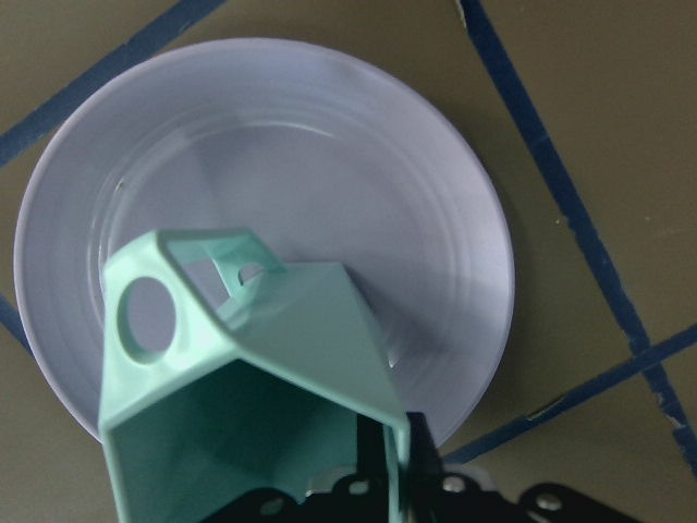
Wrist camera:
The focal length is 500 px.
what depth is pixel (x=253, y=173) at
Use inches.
8.4
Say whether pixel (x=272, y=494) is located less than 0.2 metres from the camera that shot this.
yes
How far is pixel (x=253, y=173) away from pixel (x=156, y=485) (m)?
0.122
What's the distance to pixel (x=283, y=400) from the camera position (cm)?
21.5
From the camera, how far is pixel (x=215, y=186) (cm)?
21.4
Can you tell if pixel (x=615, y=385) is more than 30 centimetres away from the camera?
no
